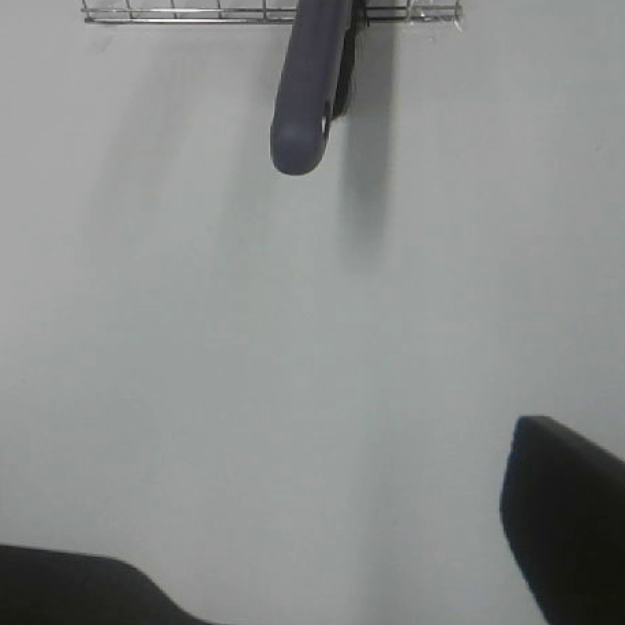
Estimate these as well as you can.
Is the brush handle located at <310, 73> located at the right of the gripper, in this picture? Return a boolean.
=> True
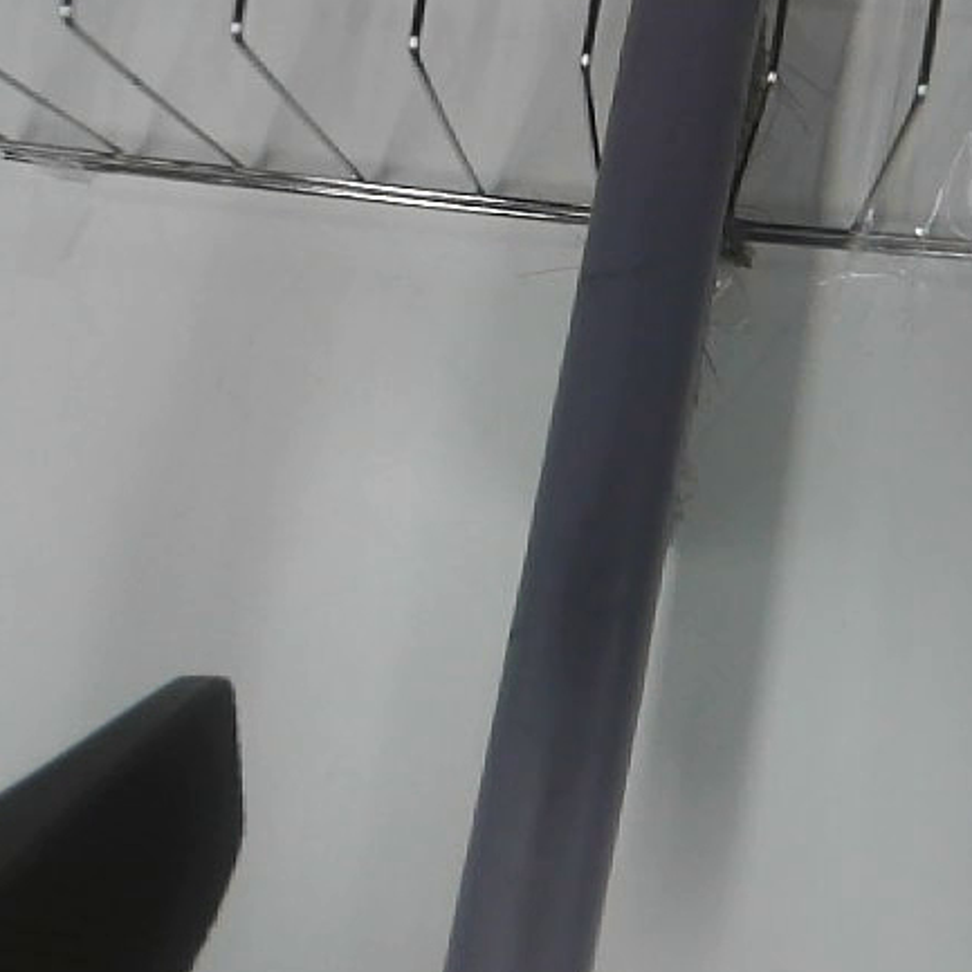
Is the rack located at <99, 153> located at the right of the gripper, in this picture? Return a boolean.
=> False
